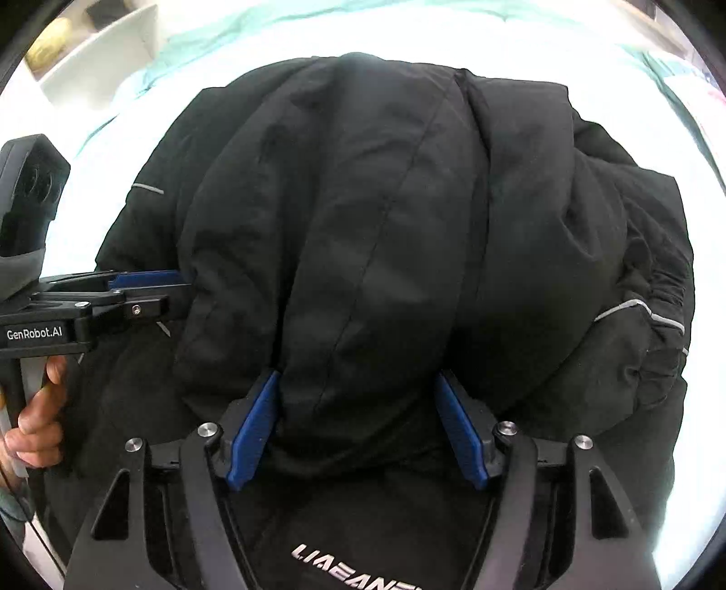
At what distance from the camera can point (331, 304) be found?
0.09m

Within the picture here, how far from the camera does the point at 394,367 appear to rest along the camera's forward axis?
9.7 centimetres

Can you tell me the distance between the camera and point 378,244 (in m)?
0.09

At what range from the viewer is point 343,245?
0.09 m

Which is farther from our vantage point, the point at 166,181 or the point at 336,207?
the point at 166,181

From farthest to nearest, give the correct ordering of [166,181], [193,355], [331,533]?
[166,181] > [193,355] > [331,533]

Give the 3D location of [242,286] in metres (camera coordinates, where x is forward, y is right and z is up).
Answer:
(0.106, -0.049, 0.006)

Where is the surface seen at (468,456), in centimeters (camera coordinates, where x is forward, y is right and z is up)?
(7.3, 3.3, -4.8)

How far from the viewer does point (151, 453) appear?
0.06m

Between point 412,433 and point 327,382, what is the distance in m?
0.04

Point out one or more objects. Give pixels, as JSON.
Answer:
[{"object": "white shelf", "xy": [95, 59]}]

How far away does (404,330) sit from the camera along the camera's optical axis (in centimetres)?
9.3

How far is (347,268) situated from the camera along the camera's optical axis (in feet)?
0.30

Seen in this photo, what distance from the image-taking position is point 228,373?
0.360 feet

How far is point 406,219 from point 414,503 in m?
0.11

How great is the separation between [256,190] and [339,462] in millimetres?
113

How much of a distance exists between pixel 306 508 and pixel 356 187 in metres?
0.13

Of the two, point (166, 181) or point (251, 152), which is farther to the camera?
point (166, 181)
